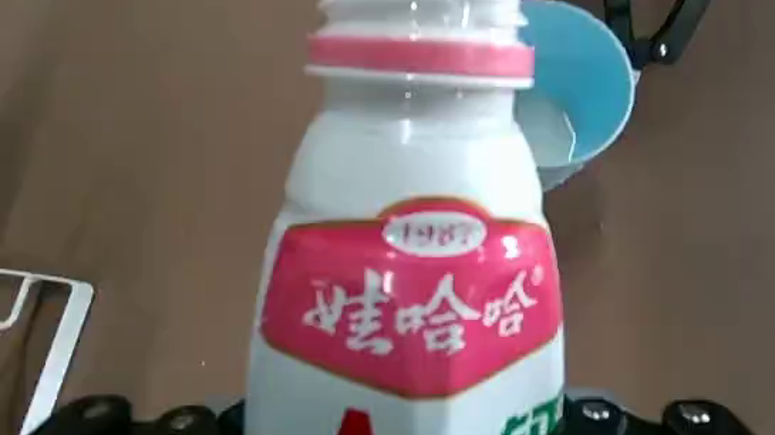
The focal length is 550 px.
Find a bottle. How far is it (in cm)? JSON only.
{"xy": [413, 296], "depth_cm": 7.5}
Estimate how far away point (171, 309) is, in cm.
27.7
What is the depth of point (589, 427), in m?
0.10
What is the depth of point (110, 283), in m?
0.28
